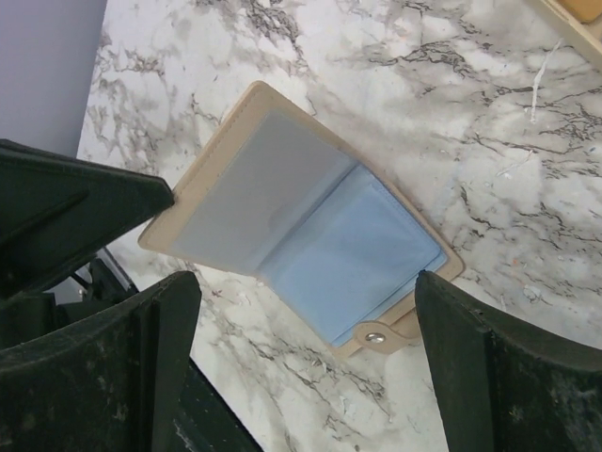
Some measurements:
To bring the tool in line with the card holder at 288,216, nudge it left.
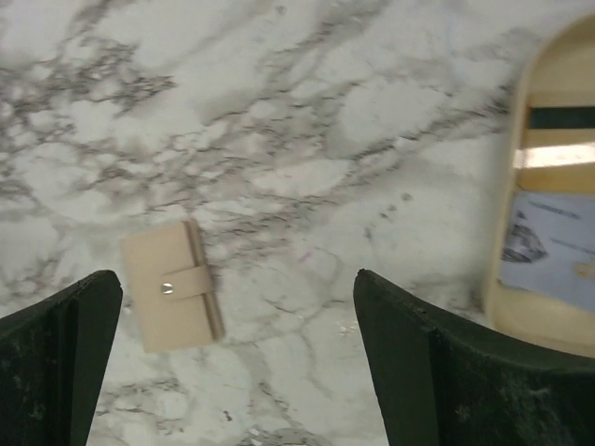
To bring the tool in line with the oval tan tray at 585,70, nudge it right.
